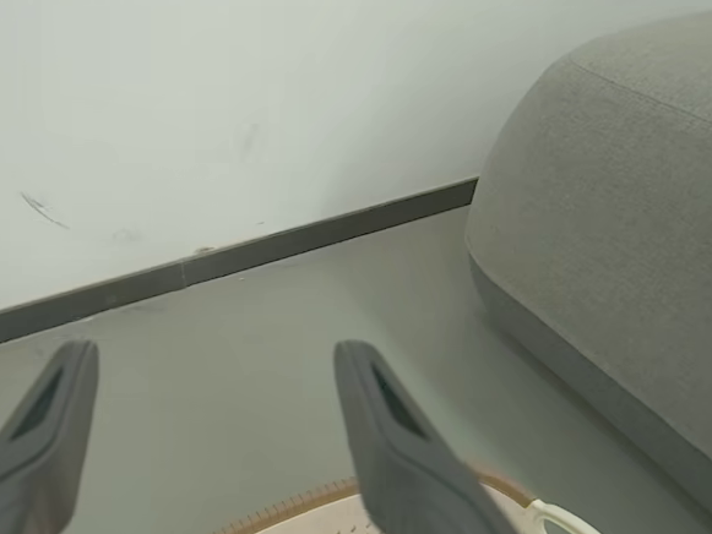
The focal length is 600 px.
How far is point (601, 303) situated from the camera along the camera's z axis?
58.5 cm

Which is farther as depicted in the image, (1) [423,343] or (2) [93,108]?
(1) [423,343]

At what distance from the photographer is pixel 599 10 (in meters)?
0.950

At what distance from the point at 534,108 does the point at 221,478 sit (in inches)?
18.84

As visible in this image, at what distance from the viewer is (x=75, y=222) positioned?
0.671m

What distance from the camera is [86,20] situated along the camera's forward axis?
570 millimetres

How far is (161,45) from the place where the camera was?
0.626 metres

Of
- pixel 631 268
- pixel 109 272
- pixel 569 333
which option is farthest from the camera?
pixel 109 272

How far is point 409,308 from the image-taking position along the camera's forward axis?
0.828 metres

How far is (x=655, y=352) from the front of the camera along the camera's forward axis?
0.551 m

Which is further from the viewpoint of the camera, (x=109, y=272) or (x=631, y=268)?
(x=109, y=272)

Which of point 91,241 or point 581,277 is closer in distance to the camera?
point 581,277

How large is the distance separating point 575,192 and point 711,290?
0.139 m

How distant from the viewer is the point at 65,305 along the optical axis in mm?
717

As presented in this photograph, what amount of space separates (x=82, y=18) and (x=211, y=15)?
0.452ft

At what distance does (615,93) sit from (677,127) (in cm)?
6.3

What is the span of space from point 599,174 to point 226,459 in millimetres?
443

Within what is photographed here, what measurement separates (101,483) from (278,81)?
505 millimetres

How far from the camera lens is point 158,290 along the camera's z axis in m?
0.788

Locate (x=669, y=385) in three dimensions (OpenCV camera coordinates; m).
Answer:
(0.261, 0.102, 0.548)

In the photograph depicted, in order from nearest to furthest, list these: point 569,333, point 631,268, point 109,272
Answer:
1. point 631,268
2. point 569,333
3. point 109,272

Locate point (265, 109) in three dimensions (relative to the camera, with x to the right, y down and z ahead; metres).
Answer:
(-0.112, -0.193, 0.737)

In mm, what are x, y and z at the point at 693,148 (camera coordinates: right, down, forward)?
(252, -88, 511)
